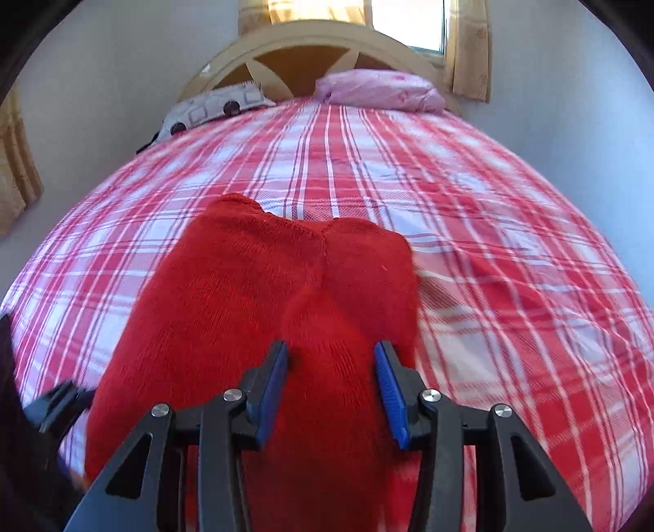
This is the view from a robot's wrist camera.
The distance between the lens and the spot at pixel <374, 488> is 3.3 inches.
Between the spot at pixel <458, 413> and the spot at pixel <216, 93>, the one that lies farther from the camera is the spot at pixel <216, 93>.
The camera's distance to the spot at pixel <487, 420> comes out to 2.5 inches.
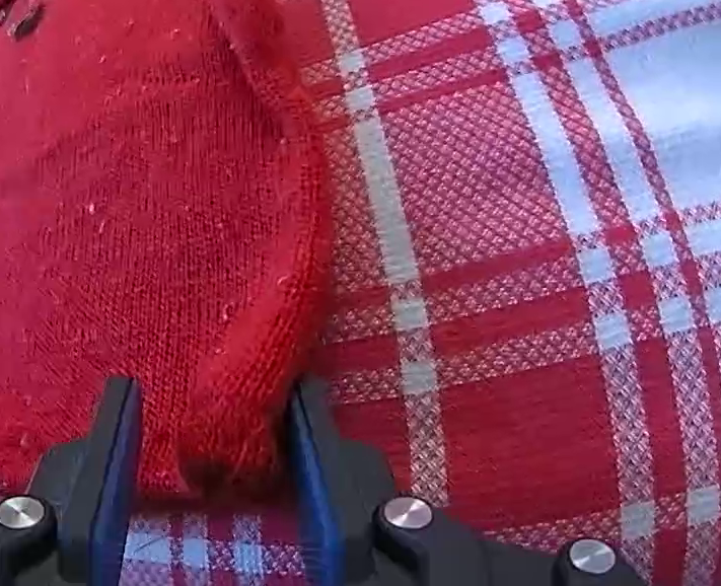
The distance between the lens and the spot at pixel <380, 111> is 6.0 inches.
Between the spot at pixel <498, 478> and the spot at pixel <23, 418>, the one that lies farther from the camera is the spot at pixel <23, 418>.
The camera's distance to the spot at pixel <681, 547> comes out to 3.9 inches.
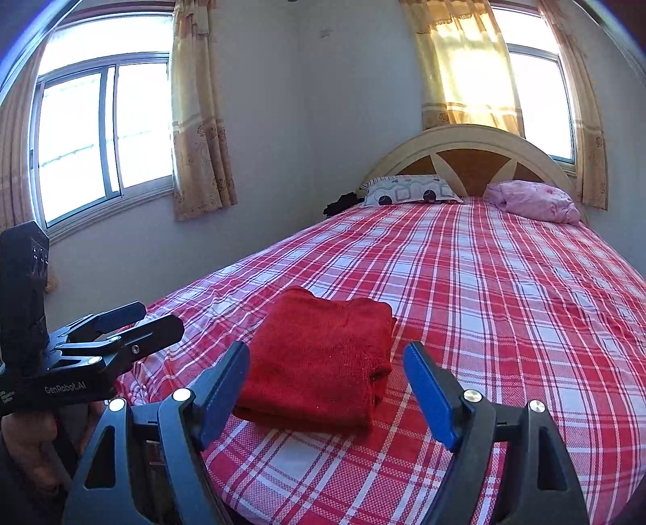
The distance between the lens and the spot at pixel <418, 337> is 17.1 inches.
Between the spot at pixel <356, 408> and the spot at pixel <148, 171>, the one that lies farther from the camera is the spot at pixel <148, 171>.
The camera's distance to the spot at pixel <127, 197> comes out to 39.4 inches.
